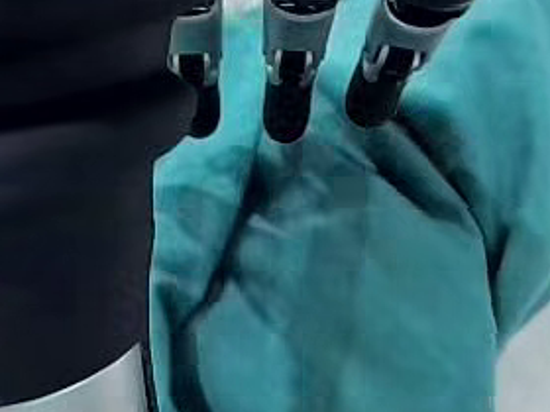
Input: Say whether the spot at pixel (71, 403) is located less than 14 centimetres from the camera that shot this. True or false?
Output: true
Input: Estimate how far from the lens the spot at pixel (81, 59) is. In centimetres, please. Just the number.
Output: 4.5
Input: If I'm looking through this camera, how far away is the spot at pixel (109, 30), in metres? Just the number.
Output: 0.046
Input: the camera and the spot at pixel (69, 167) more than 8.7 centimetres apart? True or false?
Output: false
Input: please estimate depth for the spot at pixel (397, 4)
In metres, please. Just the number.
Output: 0.115
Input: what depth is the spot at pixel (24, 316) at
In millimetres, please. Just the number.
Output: 51
